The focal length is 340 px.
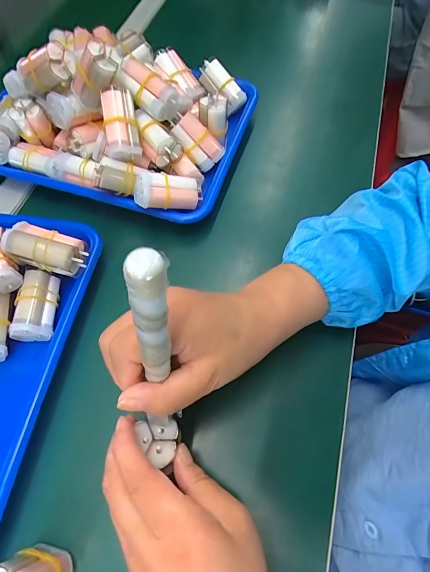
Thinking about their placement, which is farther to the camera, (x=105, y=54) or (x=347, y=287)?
(x=105, y=54)

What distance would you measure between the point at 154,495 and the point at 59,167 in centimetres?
35.6

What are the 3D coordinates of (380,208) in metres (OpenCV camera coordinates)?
(0.150, -0.071, 0.312)

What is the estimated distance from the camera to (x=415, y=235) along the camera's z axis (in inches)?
11.33

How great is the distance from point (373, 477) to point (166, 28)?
101.2 cm

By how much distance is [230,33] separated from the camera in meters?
0.708

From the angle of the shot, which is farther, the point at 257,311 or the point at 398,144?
the point at 398,144

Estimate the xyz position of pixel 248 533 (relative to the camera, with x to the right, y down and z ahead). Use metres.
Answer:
(0.020, 0.150, 0.208)

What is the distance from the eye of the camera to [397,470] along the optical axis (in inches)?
9.85

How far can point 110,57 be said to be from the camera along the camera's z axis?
0.341 m

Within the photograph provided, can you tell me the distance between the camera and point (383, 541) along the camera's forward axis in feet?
0.899

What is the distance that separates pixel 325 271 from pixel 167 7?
852 millimetres

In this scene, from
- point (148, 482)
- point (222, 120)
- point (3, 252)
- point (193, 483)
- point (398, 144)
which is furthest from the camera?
point (398, 144)

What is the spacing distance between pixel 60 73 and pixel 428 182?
0.374m

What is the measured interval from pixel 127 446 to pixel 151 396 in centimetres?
4.2

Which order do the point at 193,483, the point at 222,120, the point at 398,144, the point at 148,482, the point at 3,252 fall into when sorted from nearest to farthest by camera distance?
the point at 148,482
the point at 193,483
the point at 3,252
the point at 222,120
the point at 398,144

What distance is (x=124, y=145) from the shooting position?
1.138 ft

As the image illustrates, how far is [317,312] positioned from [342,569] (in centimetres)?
23.5

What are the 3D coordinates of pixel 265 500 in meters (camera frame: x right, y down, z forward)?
(0.044, 0.184, 0.293)

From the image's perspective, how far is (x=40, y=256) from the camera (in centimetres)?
30.3

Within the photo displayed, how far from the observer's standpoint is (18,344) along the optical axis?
0.325 m

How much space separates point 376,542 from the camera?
279 mm

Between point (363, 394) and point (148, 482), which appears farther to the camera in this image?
point (363, 394)
